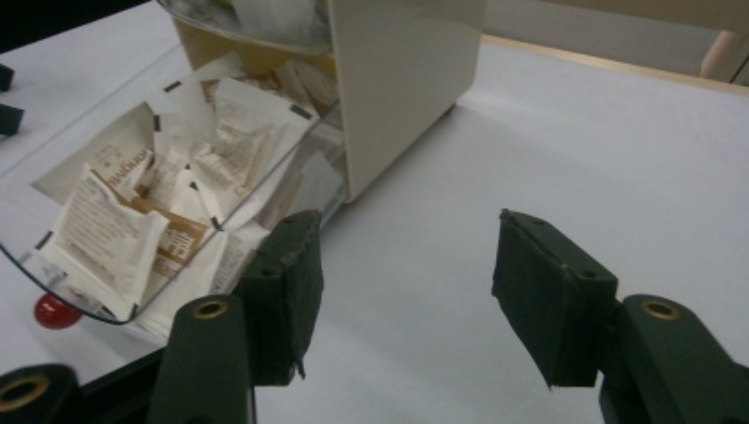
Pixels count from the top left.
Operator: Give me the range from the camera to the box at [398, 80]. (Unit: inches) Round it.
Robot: It's roughly 8in from the lens.
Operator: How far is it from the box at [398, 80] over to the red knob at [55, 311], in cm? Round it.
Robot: Straight line: 19cm.
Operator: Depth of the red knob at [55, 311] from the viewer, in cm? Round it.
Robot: The camera is 16cm from the red knob at [55, 311].
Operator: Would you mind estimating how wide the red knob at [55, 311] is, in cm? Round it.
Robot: About 1cm.
